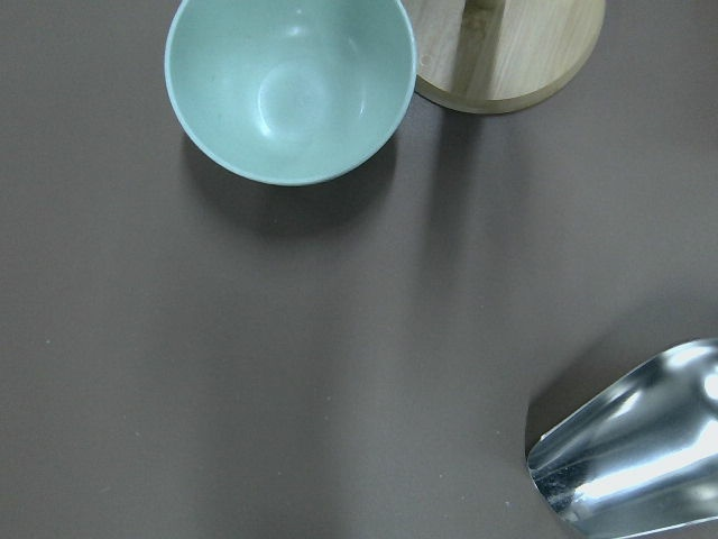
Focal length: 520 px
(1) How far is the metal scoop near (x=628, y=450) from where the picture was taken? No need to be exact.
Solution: Looks like 30 centimeters.
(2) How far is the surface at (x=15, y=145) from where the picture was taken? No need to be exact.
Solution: Looks like 33 centimeters.
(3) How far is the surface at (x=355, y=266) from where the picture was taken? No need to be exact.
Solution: Looks like 32 centimeters.
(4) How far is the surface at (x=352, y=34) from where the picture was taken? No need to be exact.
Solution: Looks like 31 centimeters.
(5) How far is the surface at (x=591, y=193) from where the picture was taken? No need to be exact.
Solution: Looks like 32 centimeters.
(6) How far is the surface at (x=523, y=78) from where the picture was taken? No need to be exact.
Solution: Looks like 32 centimeters.
